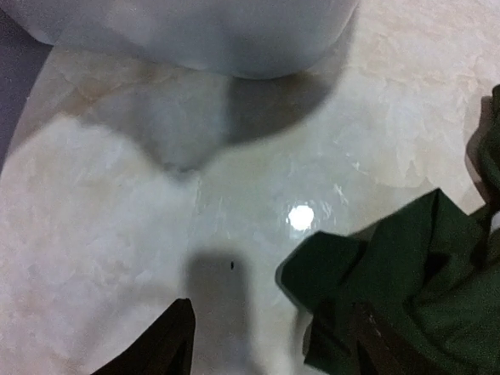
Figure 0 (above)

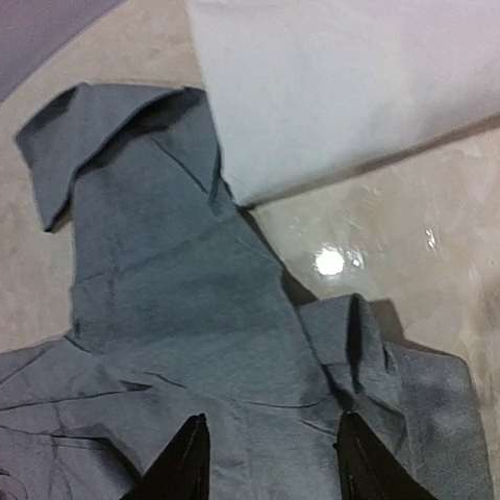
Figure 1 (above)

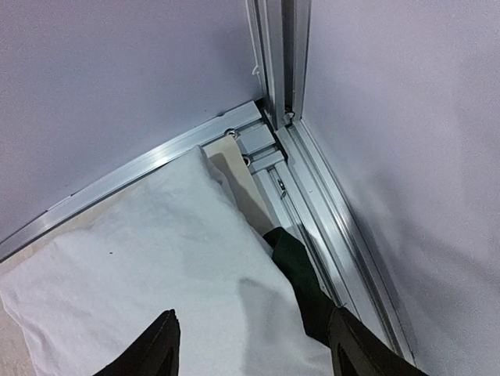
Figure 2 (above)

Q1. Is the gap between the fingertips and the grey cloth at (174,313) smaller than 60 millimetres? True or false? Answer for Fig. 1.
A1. false

